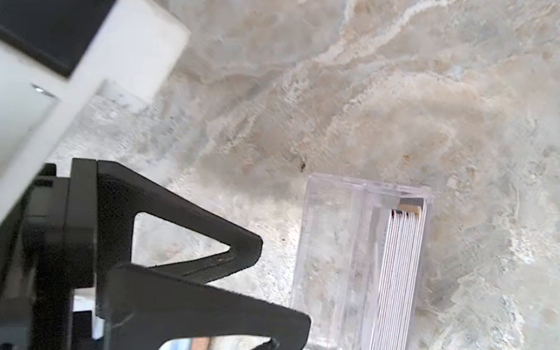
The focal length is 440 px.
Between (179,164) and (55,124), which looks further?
(179,164)

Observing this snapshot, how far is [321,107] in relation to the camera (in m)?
0.280

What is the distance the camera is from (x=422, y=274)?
24.1cm

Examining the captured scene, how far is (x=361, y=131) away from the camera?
266 millimetres

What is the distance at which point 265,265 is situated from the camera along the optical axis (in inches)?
11.24

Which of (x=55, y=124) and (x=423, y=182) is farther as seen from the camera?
(x=423, y=182)

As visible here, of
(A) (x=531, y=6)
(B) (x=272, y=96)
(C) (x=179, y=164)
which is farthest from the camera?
(C) (x=179, y=164)

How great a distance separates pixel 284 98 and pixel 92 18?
159 mm

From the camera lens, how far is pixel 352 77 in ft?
0.894

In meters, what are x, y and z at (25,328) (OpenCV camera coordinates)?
(-0.067, 0.040, 0.137)

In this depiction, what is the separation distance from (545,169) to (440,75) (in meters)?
0.080

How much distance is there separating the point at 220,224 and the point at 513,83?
0.577 feet

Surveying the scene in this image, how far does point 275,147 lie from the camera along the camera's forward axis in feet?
0.954

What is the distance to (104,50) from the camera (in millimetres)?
145

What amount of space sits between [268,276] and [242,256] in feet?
0.167

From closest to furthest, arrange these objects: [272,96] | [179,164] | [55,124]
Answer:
[55,124] < [272,96] < [179,164]

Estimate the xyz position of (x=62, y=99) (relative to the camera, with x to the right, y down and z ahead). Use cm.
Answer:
(-6.0, -2.0, 14.6)

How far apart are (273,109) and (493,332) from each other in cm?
18.7

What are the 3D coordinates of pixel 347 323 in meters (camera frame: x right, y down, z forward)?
(0.041, 0.084, 0.254)

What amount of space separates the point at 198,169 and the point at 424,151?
0.152 meters

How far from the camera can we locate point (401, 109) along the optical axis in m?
0.256

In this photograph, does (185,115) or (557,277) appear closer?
(557,277)

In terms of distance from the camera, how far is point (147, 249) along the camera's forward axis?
1.069 ft
